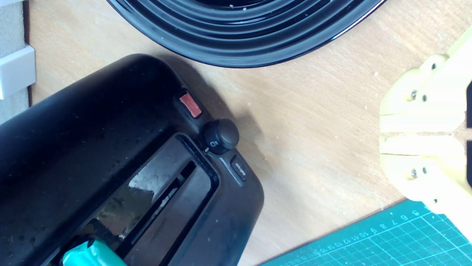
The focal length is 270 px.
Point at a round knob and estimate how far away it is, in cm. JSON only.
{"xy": [221, 136], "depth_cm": 27.3}
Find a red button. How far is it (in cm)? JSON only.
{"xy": [189, 105], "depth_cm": 28.1}
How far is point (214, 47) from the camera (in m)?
0.273
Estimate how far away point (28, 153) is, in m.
0.176
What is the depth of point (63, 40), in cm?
41.6
